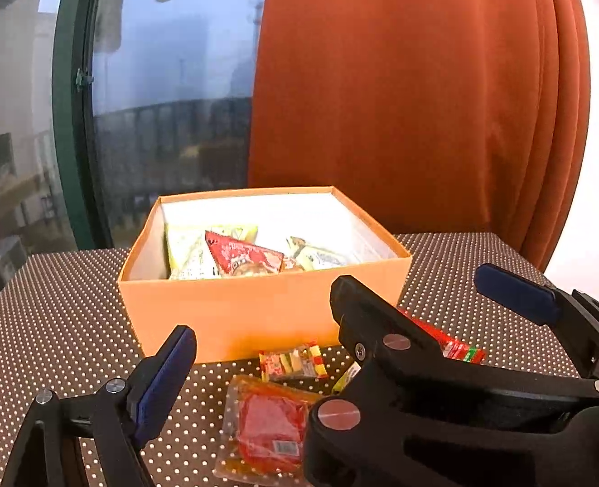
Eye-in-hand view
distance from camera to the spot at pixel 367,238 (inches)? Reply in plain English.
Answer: Seen from the camera, the spot at pixel 367,238 lies at a depth of 14.2 in.
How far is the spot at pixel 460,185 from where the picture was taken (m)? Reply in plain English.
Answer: Measured from the camera, the spot at pixel 460,185 is 0.530 m away.
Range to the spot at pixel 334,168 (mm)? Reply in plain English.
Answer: The spot at pixel 334,168 lies at roughly 464 mm from the camera.
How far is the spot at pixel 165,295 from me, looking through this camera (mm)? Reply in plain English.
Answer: From where the picture was taken, the spot at pixel 165,295 is about 203 mm away.
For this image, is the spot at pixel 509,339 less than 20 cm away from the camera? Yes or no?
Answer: No.
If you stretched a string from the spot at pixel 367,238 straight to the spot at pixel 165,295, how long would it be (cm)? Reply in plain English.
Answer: The spot at pixel 165,295 lies at a distance from the spot at pixel 367,238 of about 25.6 cm.
